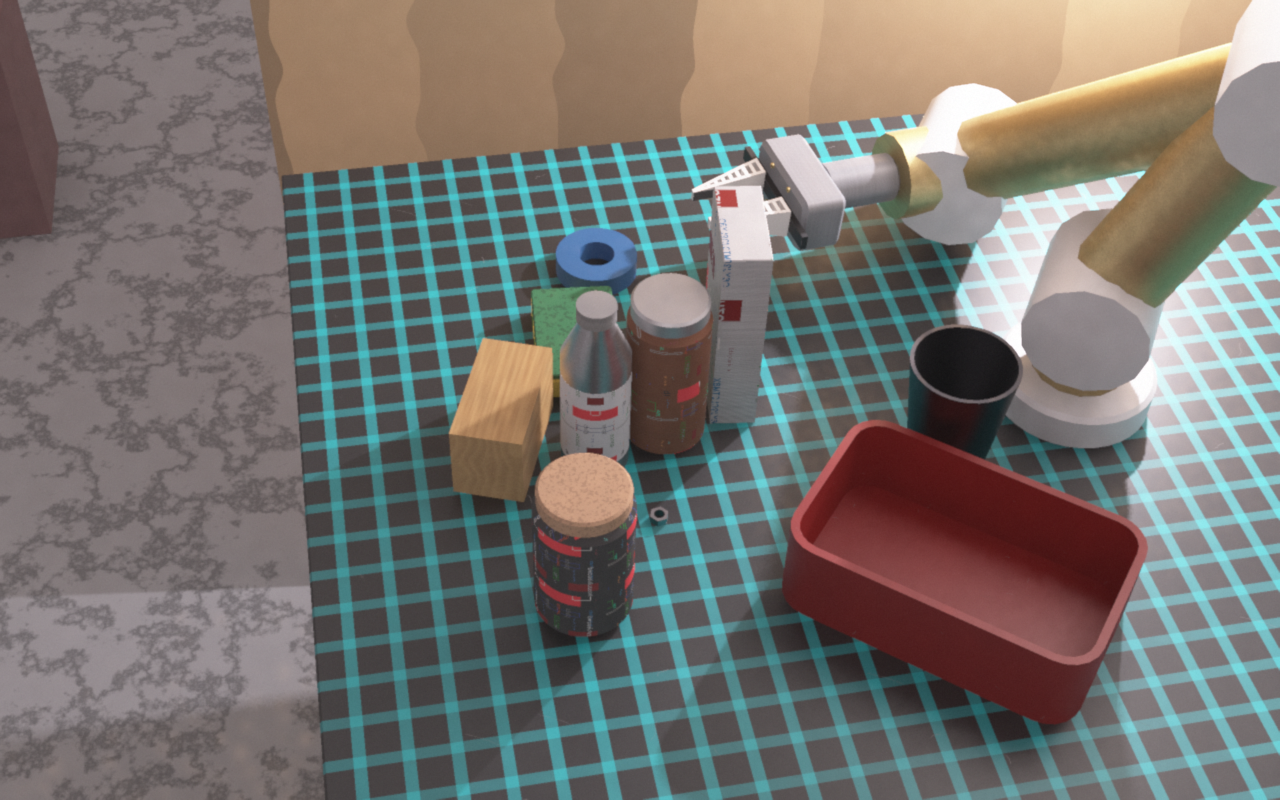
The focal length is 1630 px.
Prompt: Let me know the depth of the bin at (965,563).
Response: 122 cm

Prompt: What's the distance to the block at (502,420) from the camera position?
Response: 122 cm

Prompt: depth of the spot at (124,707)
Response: 203 cm

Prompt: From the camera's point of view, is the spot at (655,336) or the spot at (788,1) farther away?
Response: The spot at (788,1)

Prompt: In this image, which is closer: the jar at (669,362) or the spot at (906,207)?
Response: The jar at (669,362)

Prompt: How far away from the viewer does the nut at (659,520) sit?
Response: 123 cm

